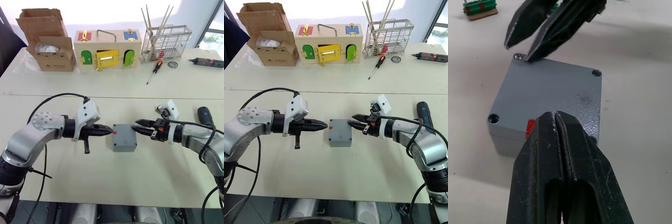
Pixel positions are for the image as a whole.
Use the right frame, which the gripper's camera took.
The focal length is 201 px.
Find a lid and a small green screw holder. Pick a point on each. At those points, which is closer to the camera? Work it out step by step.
Lid: pixel (547, 89), depth ≈ 14.6 cm
Small green screw holder: pixel (479, 7), depth ≈ 27.6 cm
Compare the depths: 14.6 < 27.6
Closer to the camera: lid
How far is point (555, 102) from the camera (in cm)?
14.0
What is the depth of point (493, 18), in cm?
28.4
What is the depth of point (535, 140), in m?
0.073
